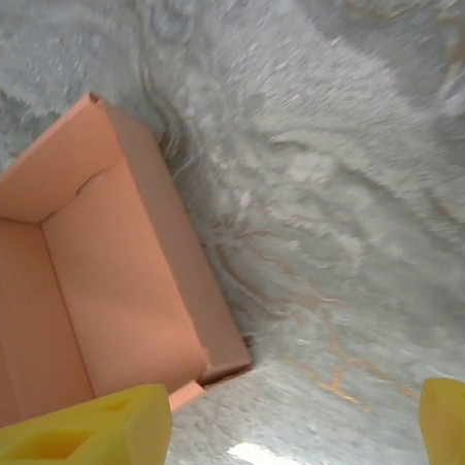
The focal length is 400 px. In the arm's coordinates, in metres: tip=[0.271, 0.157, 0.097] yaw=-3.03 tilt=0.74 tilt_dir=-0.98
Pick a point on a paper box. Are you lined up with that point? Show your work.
Paper box: at (93, 279)
Spot straight below the gripper: (372, 366)
Gap right in the image: about -0.161 m
Gap up in the image: about 0.046 m
Image right, in the arm's axes = (cos(yaw), sin(yaw)) = (cos(-3.03), sin(-3.03)) = (-0.994, -0.111)
Image up, in the arm's axes = (-sin(yaw), cos(yaw)) = (0.111, -0.994)
Move = gap right * image right + gap up * image up = -0.161 * (-0.994, -0.111) + 0.046 * (0.111, -0.994) = (0.165, -0.028) m
New position = tip + move = (0.271, 0.157) + (0.165, -0.028) = (0.436, 0.129) m
Distance to move = sqrt(0.165^2 + (-0.028)^2) = 0.167 m
Lined up (within 0.02 m)? 0.167 >= 0.02, so no
